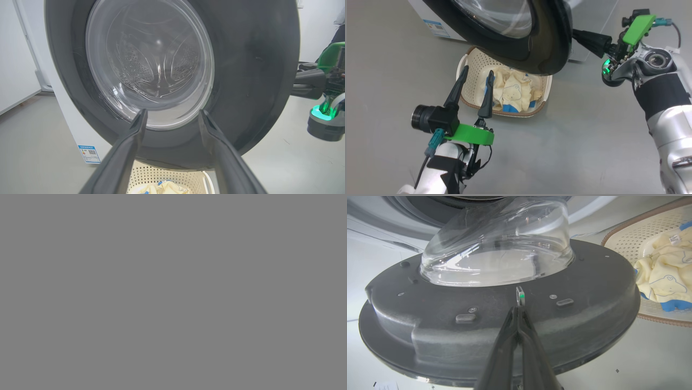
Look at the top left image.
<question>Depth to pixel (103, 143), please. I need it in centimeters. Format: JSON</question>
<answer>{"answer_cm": 48.3}</answer>
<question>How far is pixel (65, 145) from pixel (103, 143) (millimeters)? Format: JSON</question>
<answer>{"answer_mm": 327}</answer>
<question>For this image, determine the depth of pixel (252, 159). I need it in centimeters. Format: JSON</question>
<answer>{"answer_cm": 62.4}</answer>
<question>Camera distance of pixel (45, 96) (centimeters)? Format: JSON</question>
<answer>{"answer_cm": 108.2}</answer>
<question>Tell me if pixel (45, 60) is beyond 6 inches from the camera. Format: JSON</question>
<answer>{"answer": true}</answer>
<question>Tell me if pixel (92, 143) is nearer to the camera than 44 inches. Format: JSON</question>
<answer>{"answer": true}</answer>
